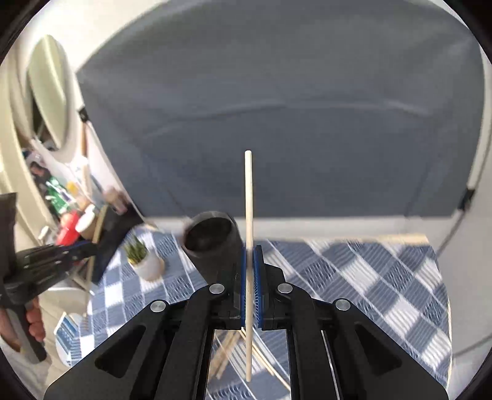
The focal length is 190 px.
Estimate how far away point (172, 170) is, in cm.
48.9
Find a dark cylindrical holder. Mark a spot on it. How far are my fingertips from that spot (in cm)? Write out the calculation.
Where the fingertips would meet: pixel (246, 256), depth ≈ 12.9 cm
Dark cylindrical holder: pixel (211, 241), depth ≈ 37.7 cm
Forward = object depth − fingertip depth = 37.7 − 12.9 = 24.8 cm
Right of the fingertips ≈ -7.0 cm
Down from the fingertips ≈ 3.8 cm
Total distance = √(forward² + right² + down²) = √(24.8² + (-7.0)² + 3.8²) = 26.0 cm
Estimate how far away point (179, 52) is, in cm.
27.6
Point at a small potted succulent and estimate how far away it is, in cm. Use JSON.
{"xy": [147, 266], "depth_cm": 41.9}
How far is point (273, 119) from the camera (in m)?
0.345
